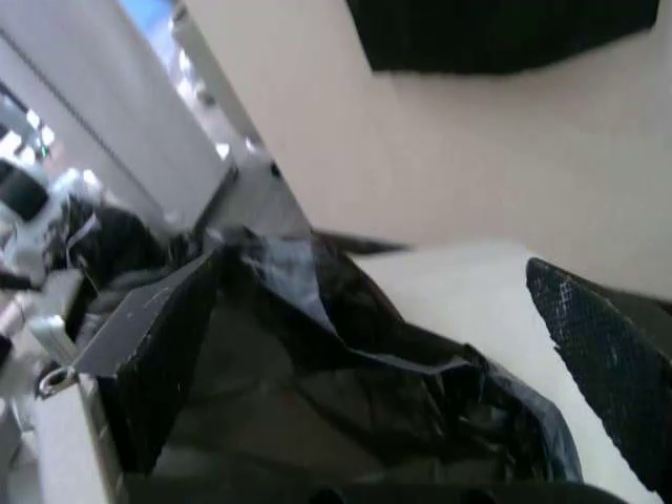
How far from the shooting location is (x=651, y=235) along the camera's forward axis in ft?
1.379

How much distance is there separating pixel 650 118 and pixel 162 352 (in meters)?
0.470

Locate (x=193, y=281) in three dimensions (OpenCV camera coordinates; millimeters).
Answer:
(-41, 6, 100)

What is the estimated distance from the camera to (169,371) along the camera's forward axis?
0.085 metres

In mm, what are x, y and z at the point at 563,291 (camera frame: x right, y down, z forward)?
(69, 8, 100)

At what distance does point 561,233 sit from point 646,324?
489 mm

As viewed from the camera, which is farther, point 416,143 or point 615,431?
point 416,143

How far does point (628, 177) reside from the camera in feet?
1.286

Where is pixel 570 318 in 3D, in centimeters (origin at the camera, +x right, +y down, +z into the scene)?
(7.0, 1.4, 9.8)

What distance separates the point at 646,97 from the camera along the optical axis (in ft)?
1.099

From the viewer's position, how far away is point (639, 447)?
0.076 metres

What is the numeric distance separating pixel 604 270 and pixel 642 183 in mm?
134

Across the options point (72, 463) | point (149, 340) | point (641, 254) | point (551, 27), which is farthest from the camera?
point (641, 254)

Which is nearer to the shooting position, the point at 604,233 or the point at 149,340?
the point at 149,340

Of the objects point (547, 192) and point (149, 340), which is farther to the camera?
point (547, 192)

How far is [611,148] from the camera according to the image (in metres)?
0.382

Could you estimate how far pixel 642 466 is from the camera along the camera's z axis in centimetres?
7.6

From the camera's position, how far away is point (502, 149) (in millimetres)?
455

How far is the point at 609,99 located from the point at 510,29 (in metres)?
0.135

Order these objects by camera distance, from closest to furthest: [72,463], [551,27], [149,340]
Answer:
[72,463] → [149,340] → [551,27]

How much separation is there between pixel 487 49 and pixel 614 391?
0.320m

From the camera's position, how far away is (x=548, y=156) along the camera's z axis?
427mm

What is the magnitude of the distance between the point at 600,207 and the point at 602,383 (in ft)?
1.472
